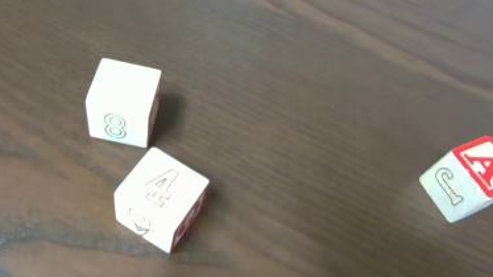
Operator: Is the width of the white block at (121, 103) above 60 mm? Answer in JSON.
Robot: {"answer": false}
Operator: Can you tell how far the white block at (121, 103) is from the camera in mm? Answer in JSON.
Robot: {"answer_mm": 196}
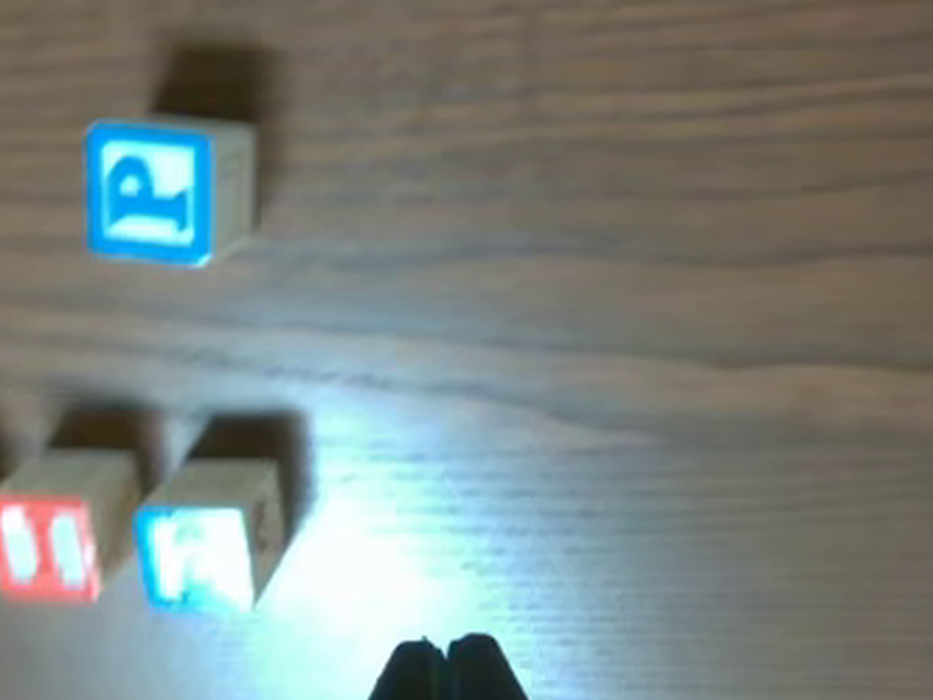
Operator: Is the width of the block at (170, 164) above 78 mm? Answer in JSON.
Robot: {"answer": false}
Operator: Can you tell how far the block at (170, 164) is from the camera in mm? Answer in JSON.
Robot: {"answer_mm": 201}
